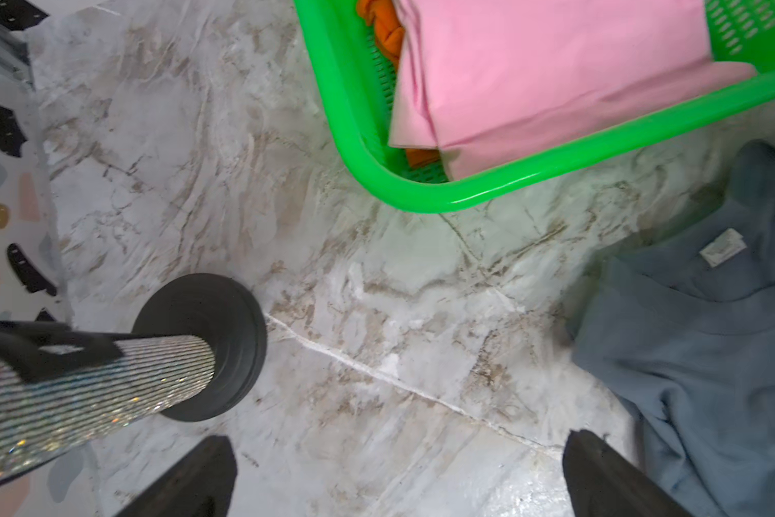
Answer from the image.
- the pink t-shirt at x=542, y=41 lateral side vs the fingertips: right
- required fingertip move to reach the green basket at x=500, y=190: 6 centimeters to the right, then 3 centimeters up, then 14 centimeters forward
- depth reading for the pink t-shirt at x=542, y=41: 28 centimeters
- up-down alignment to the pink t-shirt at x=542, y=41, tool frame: 10 centimeters up
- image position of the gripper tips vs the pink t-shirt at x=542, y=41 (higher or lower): lower
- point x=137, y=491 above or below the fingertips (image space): below
